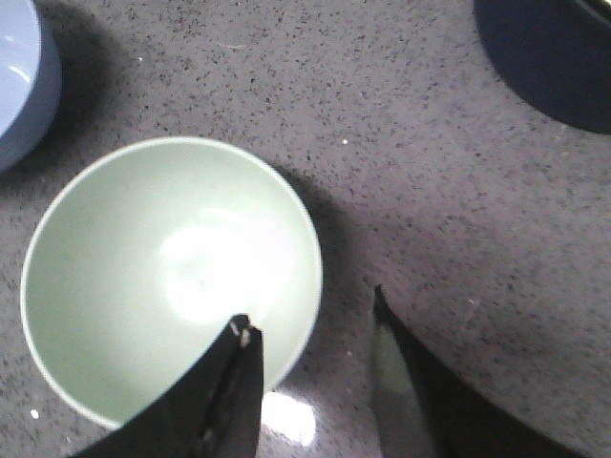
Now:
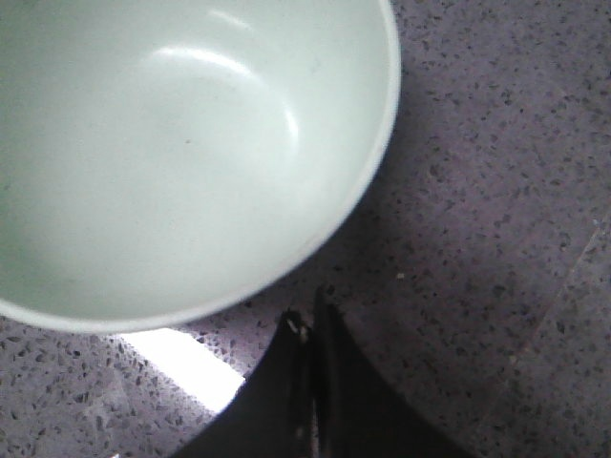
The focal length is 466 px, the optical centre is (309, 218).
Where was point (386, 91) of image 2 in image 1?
[314, 287]
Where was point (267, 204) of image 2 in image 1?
[260, 320]
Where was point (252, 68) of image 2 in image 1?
[238, 230]
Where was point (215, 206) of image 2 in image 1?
hidden
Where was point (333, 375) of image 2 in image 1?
on the gripper
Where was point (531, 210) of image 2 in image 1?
[427, 303]
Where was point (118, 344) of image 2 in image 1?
hidden
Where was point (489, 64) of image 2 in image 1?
[393, 203]
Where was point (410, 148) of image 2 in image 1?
[348, 269]
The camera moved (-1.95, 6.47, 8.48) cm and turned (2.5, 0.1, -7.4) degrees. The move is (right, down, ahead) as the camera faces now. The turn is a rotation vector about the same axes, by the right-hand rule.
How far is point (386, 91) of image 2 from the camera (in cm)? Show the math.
In image 1: (314, 287)
Lens distortion: small
With the camera's turn undone = (314, 287) rotated by (-2.5, -0.1, 7.4) degrees = (303, 308)
Shift in y = 308 − 91 = 217 px
Pixels from centre = 308 − 218 = 90 px
Depth = (focal length × move down − pixels from centre × move ahead) ÷ shift = (466 × 6.47 − 90 × 8.48) ÷ 217 = (3015.02 − 763.2) ÷ 217 = 2251.82 ÷ 217 = 10.4 cm
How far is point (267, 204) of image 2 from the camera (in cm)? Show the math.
In image 1: (260, 320)
Lens distortion: small
With the camera's turn undone = (260, 320) rotated by (-2.5, -0.1, 7.4) degrees = (244, 334)
Shift in y = 334 − 204 = 130 px
Pixels from centre = 334 − 218 = 116 px
Depth = (focal length × move down − pixels from centre × move ahead) ÷ shift = (466 × 6.47 − 116 × 8.48) ÷ 130 = (3015.02 − 983.68) ÷ 130 = 2031.34 ÷ 130 = 15.6 cm
